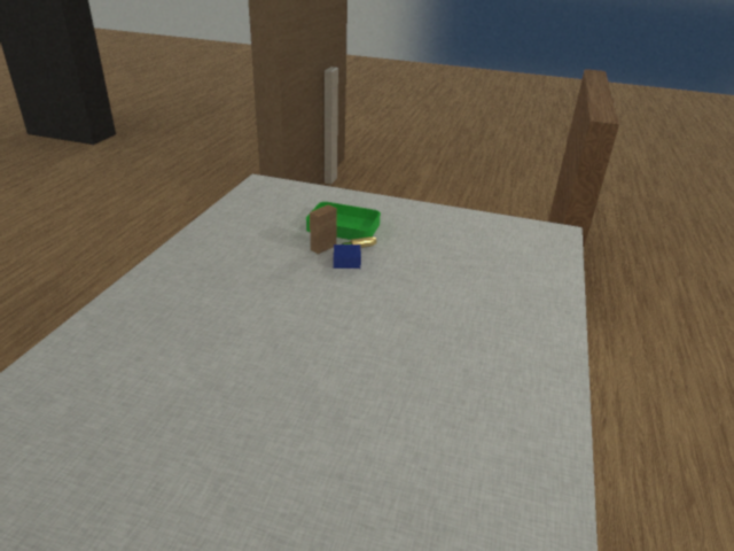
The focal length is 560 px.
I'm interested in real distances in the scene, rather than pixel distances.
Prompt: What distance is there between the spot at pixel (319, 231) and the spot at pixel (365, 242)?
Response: 0.070 m

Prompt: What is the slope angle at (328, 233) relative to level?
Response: 90°

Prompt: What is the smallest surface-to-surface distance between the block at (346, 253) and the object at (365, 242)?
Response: 0.011 m

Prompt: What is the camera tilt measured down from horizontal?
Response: 33°

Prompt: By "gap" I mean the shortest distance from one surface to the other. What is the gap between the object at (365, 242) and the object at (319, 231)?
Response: 0.010 m

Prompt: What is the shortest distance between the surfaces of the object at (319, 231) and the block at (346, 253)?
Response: 0.016 m

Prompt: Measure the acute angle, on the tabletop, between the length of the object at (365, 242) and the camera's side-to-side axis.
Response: 20°

